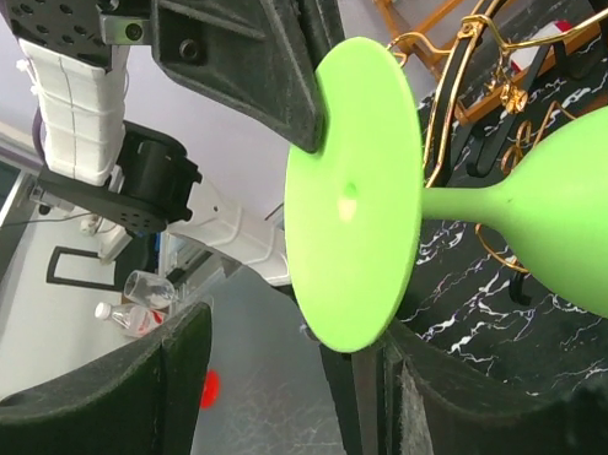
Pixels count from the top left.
Which one is more in the foreground, the spot at pixel x=597, y=64 or the spot at pixel x=295, y=129?
=> the spot at pixel x=295, y=129
If you measured from the camera, would the spot at pixel x=349, y=335 or the spot at pixel x=596, y=39 be closer?
=> the spot at pixel x=349, y=335
Please tell me the depth of the spot at pixel x=52, y=155 as seen from the camera.
=> 42 cm
the spot at pixel x=63, y=260 further than 80 cm from cam
True or false?
=> true
